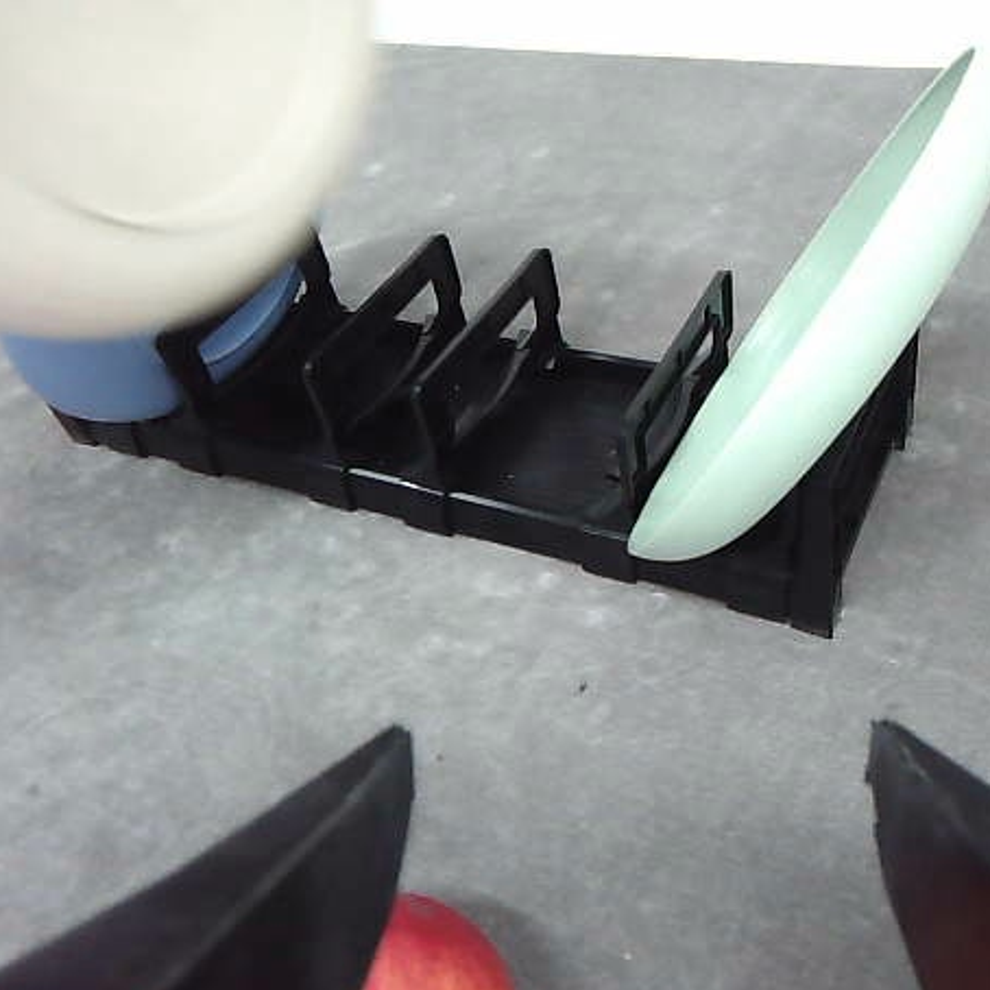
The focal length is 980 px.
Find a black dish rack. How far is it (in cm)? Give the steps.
Pixel: (452, 424)
Edges: (453, 532), (523, 262)
Span in the image = sqrt((523 - 453)^2 + (532 - 262)^2) = 279 px
Real span: about 11.7 cm
Depth = focal length * real span / span in the image = 980 * 11.7 / 279 = 41.1 cm
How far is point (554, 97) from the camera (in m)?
0.70
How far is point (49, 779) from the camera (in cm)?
36.1
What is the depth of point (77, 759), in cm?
36.5
